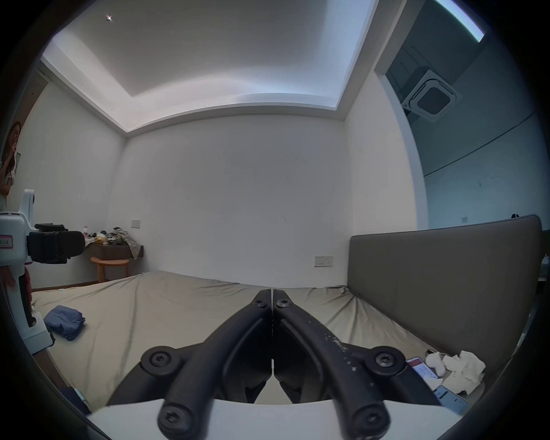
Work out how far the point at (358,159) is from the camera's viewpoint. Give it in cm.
136.9 centimeters, roughly.
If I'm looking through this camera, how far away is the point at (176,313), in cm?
About 69.9 centimeters.
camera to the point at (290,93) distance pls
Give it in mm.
Estimated at 1629 millimeters.
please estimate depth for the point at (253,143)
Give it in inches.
Close to 63.7 inches.
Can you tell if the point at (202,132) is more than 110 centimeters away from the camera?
yes
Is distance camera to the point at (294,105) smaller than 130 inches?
yes
